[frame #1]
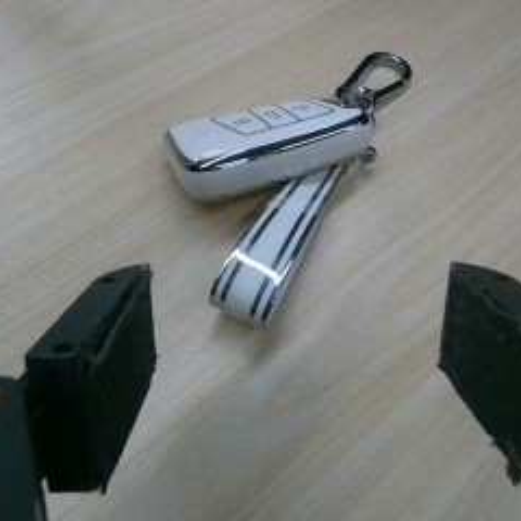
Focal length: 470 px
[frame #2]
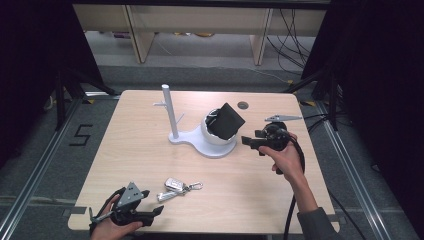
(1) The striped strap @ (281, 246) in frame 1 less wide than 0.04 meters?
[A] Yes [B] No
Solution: A
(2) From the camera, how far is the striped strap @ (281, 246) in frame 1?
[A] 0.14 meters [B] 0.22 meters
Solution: A
